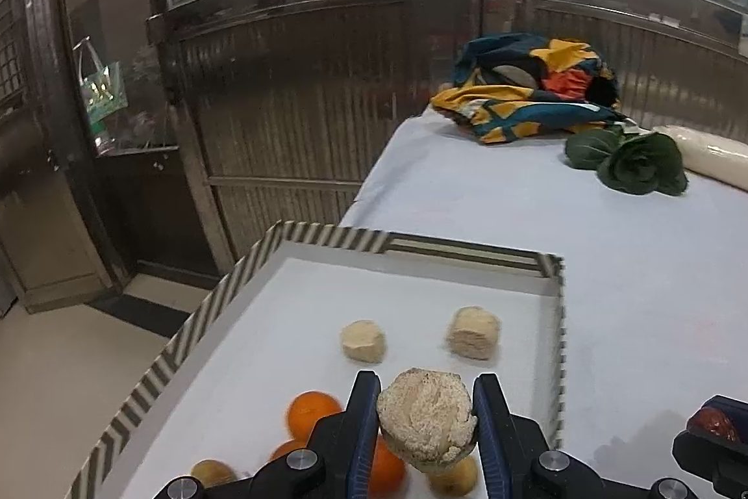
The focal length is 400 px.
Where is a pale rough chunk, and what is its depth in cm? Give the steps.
Pixel: (474, 329)
Endpoints: (467, 357), (480, 307)
Span in the image = √((480 − 467)² + (357 − 307)²) = 52 px
True span ≈ 3.2 cm
Depth = focal length × true span / span in the image = 400 × 3.2 / 52 = 24.6 cm
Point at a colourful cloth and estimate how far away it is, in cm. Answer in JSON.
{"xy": [503, 100], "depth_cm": 50.6}
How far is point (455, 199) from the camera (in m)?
0.402
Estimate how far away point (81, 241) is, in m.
1.274
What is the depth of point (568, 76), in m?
0.540
